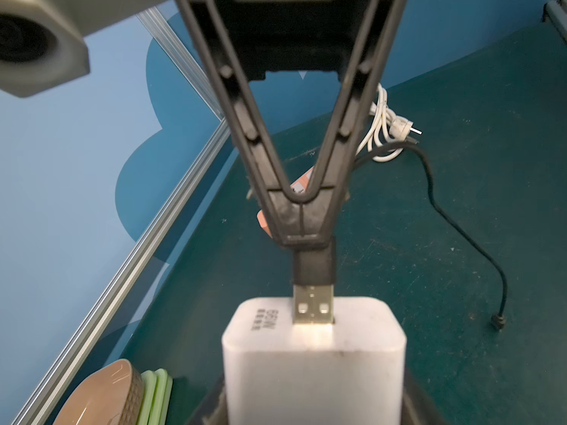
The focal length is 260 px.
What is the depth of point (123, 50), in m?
0.52
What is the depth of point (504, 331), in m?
0.21
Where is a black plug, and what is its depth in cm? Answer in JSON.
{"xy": [315, 269], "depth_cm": 7.1}
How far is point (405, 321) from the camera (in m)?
0.25
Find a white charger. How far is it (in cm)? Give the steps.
Pixel: (313, 363)
Edge pixels: (223, 361), (404, 361)
Apparent size = 404 − 223 = 181 px
Actual size ≈ 4.6 cm
Distance = focal length × actual size ÷ apparent size = 260 × 4.6 ÷ 181 = 6.6 cm
